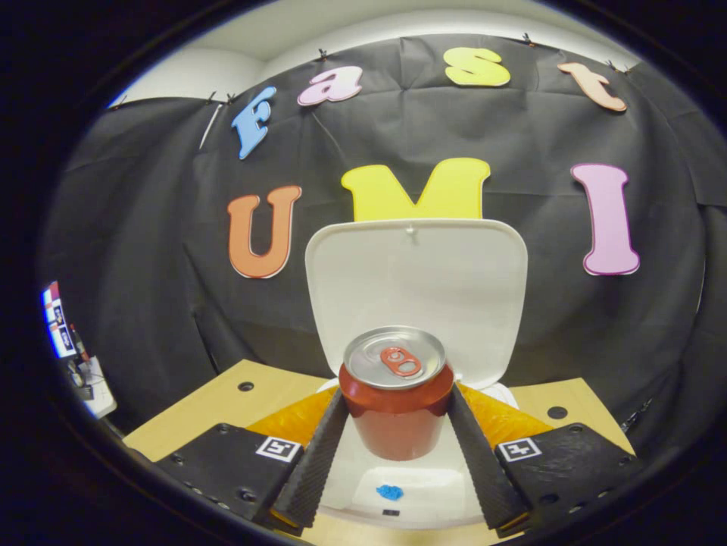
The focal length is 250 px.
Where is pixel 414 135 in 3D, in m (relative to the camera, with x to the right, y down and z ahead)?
(0.109, -0.387, 0.495)

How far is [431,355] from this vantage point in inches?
4.36

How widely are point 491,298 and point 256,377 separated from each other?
2.515 ft

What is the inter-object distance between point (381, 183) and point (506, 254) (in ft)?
1.452

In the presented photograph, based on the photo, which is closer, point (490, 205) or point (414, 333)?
point (414, 333)

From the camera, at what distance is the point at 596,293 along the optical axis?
0.347m

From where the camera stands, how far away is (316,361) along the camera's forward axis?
66.1 centimetres

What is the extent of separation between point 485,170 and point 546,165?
6.11 inches

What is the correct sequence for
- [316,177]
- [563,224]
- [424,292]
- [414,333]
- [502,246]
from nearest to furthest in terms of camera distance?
[414,333] < [502,246] < [424,292] < [563,224] < [316,177]

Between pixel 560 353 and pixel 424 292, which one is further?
pixel 560 353

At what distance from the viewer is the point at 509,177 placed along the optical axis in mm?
422

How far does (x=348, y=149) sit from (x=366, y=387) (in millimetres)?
630

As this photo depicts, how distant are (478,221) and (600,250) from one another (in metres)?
0.442

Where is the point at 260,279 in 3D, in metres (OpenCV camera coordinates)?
(-0.318, 0.020, 0.695)

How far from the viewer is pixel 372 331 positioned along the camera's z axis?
0.129 m

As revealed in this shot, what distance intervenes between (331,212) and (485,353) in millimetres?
517

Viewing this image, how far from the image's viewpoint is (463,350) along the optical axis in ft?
0.651

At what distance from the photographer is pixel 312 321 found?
643 mm

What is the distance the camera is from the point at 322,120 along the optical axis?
57.6 centimetres

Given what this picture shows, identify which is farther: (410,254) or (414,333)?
(410,254)

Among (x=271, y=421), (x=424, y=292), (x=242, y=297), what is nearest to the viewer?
(x=271, y=421)

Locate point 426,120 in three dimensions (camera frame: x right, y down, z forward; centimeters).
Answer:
(13.8, -43.8, 47.8)

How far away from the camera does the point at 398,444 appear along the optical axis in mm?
105
